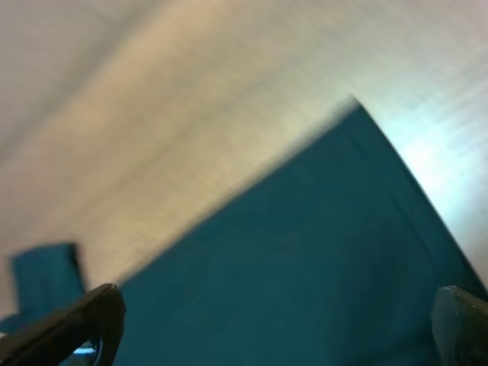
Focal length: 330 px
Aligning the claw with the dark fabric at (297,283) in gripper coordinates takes 0.6 inches to the right and 4.9 inches down.
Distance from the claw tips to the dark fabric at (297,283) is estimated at 7.7 inches.
